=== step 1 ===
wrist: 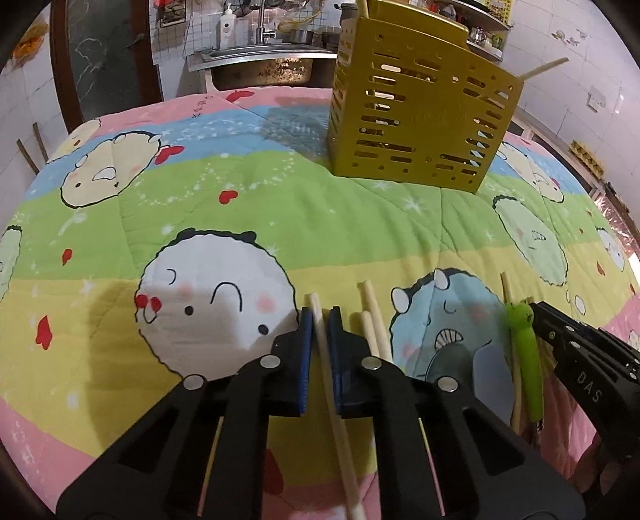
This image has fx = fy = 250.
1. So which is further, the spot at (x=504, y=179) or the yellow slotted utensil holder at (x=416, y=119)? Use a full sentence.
Of the two, the spot at (x=504, y=179) and the yellow slotted utensil holder at (x=416, y=119), the farther is the spot at (x=504, y=179).
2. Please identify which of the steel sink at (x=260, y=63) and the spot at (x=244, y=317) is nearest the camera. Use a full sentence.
Comparing the steel sink at (x=260, y=63) with the spot at (x=244, y=317), the nearer to the camera is the spot at (x=244, y=317).
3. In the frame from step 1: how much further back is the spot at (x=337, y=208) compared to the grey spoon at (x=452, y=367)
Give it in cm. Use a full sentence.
Relative to the grey spoon at (x=452, y=367), the spot at (x=337, y=208) is further back by 6.0 centimeters.
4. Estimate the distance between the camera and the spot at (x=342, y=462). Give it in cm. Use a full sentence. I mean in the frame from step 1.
The z-distance from the camera to the spot at (x=342, y=462) is 7.9 centimeters.
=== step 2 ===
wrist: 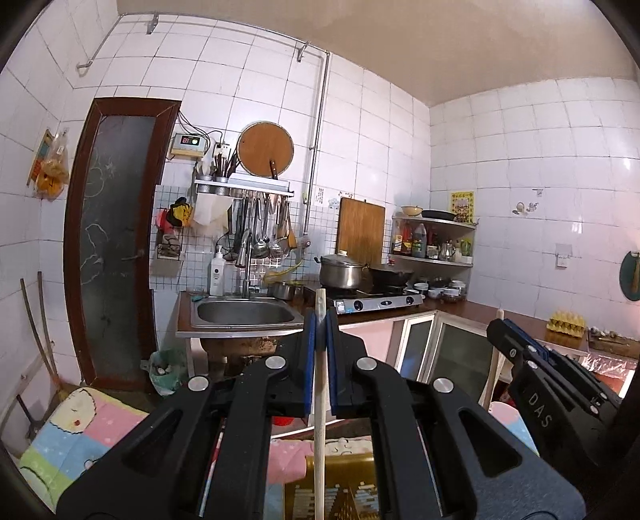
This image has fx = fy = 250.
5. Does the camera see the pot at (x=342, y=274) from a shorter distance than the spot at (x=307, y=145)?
yes
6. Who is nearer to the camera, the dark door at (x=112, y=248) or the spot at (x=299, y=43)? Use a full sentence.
Of the dark door at (x=112, y=248) and the spot at (x=299, y=43), the one in front from the camera's view is the dark door at (x=112, y=248).
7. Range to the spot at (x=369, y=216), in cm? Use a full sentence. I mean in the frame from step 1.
The depth at the spot at (x=369, y=216) is 16.7 centimeters.
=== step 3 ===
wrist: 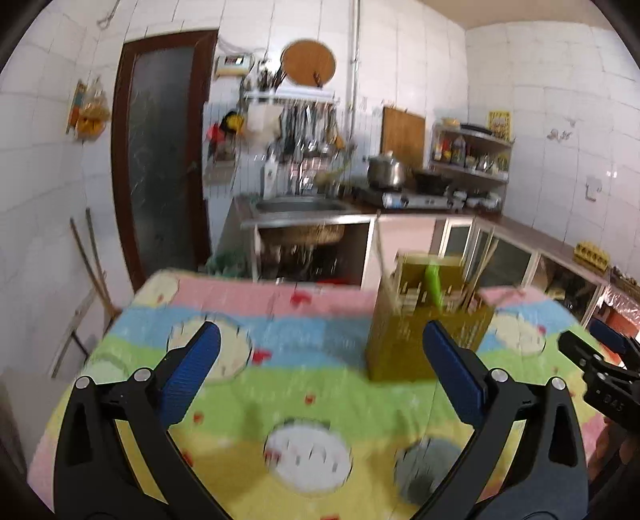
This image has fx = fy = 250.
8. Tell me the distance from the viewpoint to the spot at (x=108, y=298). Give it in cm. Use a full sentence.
Looking through the camera, the spot at (x=108, y=298) is about 126.5 centimeters away.
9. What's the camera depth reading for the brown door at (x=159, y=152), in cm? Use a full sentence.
The distance from the camera to the brown door at (x=159, y=152) is 116.0 centimeters.
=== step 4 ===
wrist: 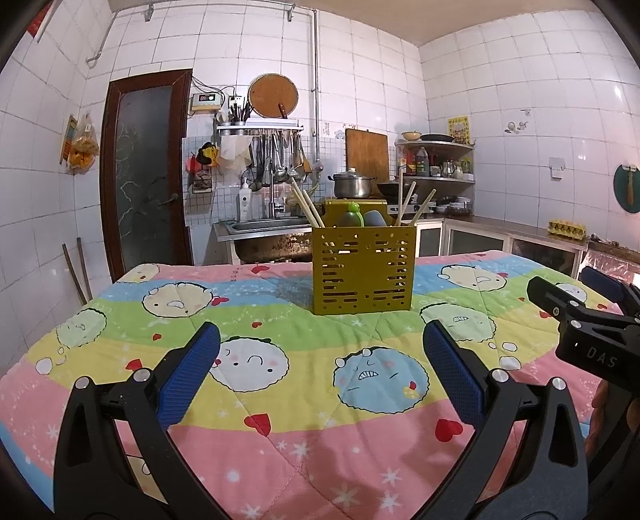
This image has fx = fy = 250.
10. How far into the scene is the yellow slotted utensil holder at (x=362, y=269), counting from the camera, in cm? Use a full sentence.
The distance between the camera and the yellow slotted utensil holder at (x=362, y=269) comes out to 34.6 centimeters.
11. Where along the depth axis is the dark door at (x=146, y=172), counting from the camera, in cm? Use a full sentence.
In this image, the depth of the dark door at (x=146, y=172) is roughly 125.6 centimeters.
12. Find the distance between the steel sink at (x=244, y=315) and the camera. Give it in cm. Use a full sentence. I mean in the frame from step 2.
The steel sink at (x=244, y=315) lies at roughly 109.9 centimeters from the camera.
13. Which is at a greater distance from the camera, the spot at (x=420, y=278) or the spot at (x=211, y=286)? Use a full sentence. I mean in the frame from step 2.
Of the pair the spot at (x=420, y=278) and the spot at (x=211, y=286), the one farther out is the spot at (x=420, y=278).
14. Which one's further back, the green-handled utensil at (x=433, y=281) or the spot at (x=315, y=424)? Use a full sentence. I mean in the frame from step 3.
Of the green-handled utensil at (x=433, y=281) and the spot at (x=315, y=424), the more remote from the camera is the green-handled utensil at (x=433, y=281).
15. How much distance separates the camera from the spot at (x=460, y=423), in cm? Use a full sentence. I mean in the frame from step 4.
The camera sees the spot at (x=460, y=423) at a depth of 14.7 centimeters.
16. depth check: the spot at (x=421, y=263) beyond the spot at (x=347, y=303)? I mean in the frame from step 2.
yes
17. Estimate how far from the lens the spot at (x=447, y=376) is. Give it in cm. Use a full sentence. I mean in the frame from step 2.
The spot at (x=447, y=376) is at a depth of 137.5 centimeters.
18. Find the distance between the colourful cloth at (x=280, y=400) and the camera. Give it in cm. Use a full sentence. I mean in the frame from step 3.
The colourful cloth at (x=280, y=400) appears at a camera distance of 26.9 centimeters.
